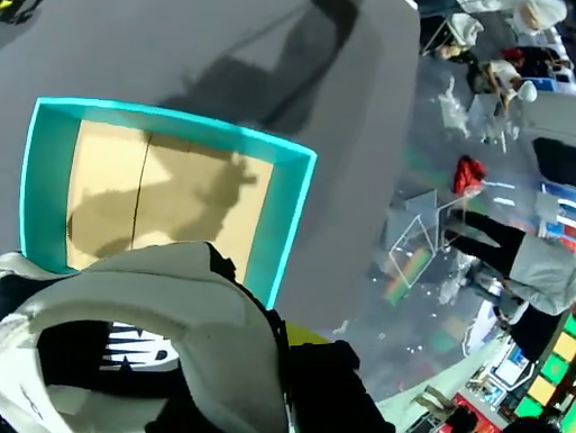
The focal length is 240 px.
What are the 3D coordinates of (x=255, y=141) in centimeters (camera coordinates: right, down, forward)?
(-3.7, -8.8, 26.7)

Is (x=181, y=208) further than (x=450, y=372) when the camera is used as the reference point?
No

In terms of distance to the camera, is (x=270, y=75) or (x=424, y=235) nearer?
(x=270, y=75)

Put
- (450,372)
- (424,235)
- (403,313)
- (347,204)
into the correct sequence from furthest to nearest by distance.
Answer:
(450,372)
(403,313)
(424,235)
(347,204)

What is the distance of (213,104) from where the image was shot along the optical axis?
346 millimetres

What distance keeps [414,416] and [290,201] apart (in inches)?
247.92

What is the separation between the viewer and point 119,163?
306mm

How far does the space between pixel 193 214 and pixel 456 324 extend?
12.709ft

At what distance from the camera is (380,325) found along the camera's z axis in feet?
6.075

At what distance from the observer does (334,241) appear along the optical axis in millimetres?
482

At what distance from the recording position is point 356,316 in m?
1.701

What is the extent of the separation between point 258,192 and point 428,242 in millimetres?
1605

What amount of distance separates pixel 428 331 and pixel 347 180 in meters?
2.841

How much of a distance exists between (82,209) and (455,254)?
282.7 centimetres

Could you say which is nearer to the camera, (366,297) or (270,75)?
(270,75)

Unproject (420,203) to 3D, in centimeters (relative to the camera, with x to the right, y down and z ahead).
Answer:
(101.5, -11.9, 162.3)

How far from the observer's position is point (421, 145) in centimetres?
153.5

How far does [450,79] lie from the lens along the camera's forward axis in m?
1.520

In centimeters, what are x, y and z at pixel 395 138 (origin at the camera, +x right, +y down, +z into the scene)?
(24.5, -17.9, 48.3)

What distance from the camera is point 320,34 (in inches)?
14.65

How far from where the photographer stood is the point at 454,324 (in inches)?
102.29

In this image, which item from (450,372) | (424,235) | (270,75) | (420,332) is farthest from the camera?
(450,372)

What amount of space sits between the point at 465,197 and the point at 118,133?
2524mm
